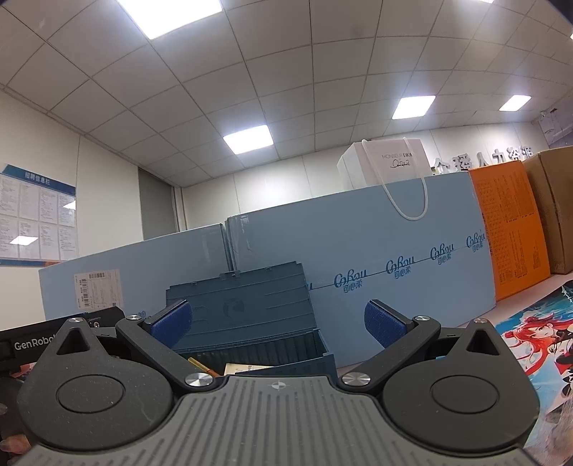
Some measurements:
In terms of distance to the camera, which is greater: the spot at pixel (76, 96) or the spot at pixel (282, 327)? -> The spot at pixel (76, 96) is deeper.
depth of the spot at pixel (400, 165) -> 0.44 m, roughly.
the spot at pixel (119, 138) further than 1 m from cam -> yes
